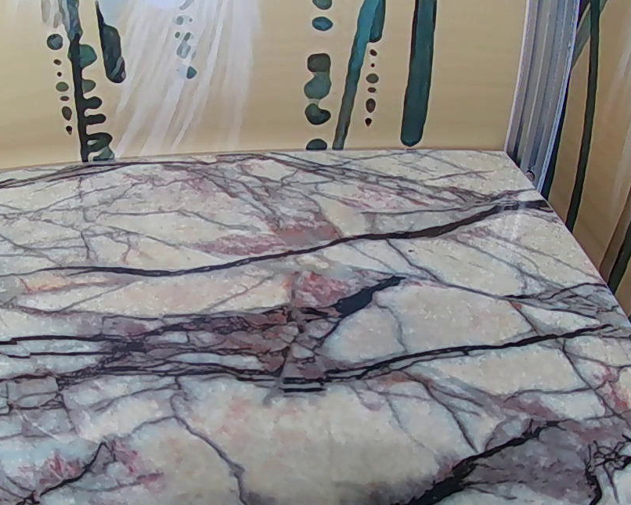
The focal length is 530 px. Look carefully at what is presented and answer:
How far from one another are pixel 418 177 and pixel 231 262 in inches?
6.81

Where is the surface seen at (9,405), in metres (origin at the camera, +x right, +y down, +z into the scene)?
(-0.144, 0.075, 0.214)

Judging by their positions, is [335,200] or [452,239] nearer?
[452,239]

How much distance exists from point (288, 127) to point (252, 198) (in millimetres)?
110

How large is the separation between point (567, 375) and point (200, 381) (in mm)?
194

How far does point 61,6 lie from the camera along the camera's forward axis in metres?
0.347

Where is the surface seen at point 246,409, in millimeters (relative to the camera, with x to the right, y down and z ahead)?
(-30, 71, 230)

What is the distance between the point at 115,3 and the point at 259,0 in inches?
4.46

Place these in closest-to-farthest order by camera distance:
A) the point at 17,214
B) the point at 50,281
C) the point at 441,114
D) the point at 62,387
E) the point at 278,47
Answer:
the point at 62,387, the point at 50,281, the point at 17,214, the point at 278,47, the point at 441,114

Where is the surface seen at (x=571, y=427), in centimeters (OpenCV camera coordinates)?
(13.2, 8.4, 22.7)

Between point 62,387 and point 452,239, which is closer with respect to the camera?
point 62,387

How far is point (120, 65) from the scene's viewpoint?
38.9 cm

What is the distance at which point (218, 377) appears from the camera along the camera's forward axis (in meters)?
0.243

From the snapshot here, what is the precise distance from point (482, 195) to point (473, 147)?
0.115 meters

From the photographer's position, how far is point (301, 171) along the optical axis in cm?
39.8

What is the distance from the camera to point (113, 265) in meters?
0.301

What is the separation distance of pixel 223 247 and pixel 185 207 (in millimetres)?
54

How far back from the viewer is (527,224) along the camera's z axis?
0.364m

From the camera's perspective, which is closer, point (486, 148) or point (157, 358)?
point (157, 358)

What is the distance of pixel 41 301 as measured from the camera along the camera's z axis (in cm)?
27.2

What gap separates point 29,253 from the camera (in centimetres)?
30.6

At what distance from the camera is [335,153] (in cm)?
42.4

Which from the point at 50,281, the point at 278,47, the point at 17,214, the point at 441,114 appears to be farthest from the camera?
the point at 441,114
